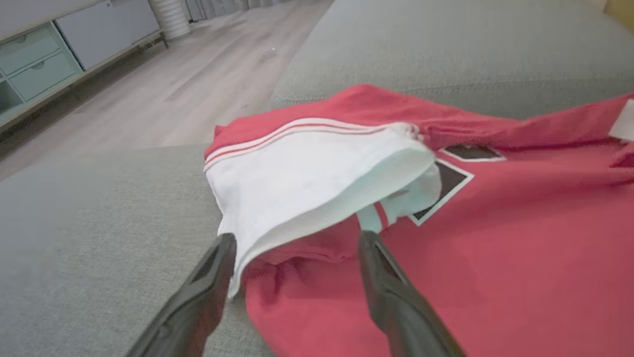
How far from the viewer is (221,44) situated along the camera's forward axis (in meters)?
2.423

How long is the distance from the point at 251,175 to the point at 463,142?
130 mm

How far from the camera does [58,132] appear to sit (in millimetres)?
1598

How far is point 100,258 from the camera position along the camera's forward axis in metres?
0.200

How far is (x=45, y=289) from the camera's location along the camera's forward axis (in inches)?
7.26

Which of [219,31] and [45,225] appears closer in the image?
[45,225]

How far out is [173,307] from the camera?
0.070 metres

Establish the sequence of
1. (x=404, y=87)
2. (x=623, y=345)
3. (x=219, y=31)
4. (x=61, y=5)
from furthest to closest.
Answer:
(x=219, y=31), (x=61, y=5), (x=404, y=87), (x=623, y=345)

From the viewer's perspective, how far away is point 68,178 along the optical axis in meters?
0.331

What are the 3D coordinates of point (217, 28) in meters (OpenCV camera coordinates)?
(-0.954, -1.423, 2.990)

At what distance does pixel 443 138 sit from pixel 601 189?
8.7cm

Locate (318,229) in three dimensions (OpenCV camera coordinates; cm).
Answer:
(0.1, 2.2, 13.0)

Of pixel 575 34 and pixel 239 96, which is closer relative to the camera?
pixel 575 34

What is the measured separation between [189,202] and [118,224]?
61 millimetres

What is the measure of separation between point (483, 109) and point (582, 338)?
364 millimetres

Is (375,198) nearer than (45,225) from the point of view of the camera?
Yes

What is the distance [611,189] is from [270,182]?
0.608 ft

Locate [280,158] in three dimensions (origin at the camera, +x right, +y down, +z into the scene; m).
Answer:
(-0.022, -0.011, 0.180)

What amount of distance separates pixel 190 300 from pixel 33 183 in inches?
16.58

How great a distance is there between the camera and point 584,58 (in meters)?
0.405

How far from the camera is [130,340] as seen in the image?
0.471 feet

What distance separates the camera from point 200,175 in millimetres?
273

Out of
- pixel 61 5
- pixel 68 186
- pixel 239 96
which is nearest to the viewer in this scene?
pixel 68 186
